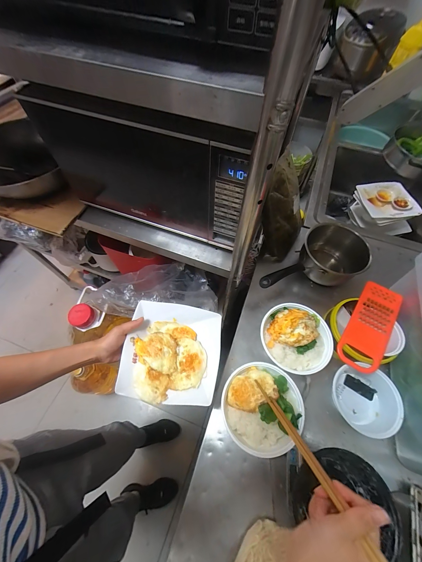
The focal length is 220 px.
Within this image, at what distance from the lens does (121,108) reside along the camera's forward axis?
1.134ft

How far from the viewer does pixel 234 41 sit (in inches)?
9.97

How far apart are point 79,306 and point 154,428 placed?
769 millimetres

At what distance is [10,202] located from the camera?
0.66 m

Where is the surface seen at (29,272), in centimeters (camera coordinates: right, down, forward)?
(-140.0, -6.7, 170.8)

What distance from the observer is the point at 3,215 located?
65.7cm

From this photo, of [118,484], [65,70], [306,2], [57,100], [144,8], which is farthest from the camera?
[118,484]

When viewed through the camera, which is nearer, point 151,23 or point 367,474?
point 151,23

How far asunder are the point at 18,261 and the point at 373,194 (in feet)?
8.00

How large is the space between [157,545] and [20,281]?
1776 millimetres

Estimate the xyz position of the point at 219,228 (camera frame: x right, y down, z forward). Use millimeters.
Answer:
(20, -122, 518)

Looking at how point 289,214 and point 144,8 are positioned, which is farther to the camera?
point 289,214

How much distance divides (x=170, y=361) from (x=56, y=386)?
121.0 cm

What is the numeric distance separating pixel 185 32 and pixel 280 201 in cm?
40.8

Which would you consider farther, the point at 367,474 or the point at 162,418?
the point at 162,418

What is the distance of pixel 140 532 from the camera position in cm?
96.2

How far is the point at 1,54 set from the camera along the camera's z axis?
340mm

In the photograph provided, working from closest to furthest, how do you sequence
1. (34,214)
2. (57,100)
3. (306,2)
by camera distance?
(306,2), (57,100), (34,214)

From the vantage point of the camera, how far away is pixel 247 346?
1.940 ft

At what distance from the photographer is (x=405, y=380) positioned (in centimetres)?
51.9

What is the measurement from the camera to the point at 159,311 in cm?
50.9

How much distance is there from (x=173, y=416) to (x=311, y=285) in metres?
1.02

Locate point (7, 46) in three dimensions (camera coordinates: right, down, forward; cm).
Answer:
(-30.3, -34.9, 32.9)
